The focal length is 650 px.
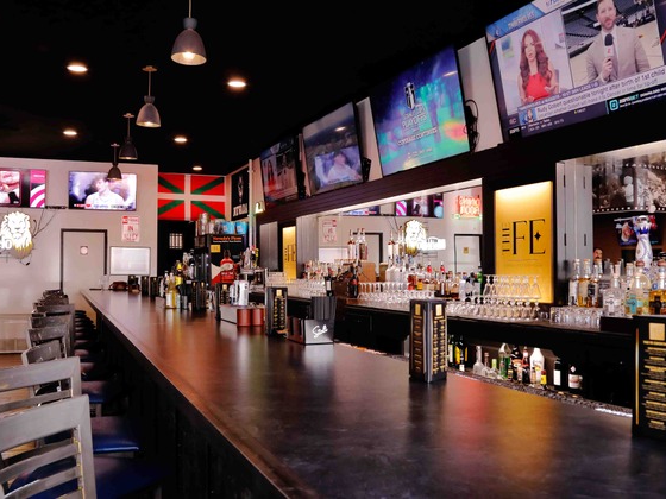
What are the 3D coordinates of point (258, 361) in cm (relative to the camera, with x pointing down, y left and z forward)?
(41, 27, 237)

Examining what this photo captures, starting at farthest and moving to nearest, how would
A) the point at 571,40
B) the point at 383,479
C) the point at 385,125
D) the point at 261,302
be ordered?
the point at 385,125 > the point at 261,302 > the point at 571,40 > the point at 383,479

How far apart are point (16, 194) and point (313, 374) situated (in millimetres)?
10811

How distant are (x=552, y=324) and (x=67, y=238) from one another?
387 inches

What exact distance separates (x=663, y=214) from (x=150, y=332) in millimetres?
4947

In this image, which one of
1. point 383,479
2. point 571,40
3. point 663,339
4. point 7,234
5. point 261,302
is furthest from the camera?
point 7,234

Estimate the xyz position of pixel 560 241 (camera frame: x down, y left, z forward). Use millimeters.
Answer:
(-57, -1672, 4792)

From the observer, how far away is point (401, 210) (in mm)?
11618

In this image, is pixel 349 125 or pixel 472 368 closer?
pixel 472 368

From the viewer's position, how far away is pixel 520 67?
472cm

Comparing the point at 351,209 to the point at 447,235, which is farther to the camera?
the point at 447,235

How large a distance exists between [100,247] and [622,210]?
29.5 feet

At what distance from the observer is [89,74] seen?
6557 mm

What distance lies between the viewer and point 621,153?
4.40 m

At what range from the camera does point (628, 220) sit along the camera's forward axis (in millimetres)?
6418

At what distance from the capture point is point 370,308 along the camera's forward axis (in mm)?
5537

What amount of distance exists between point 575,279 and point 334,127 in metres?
4.09

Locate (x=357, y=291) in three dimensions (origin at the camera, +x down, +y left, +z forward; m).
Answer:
(0.41, -0.24, 6.29)

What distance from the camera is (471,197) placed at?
1230 centimetres

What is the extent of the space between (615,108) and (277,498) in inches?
147

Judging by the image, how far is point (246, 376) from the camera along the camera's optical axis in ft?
6.77

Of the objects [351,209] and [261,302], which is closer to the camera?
[261,302]

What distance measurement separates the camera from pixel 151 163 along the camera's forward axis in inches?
468
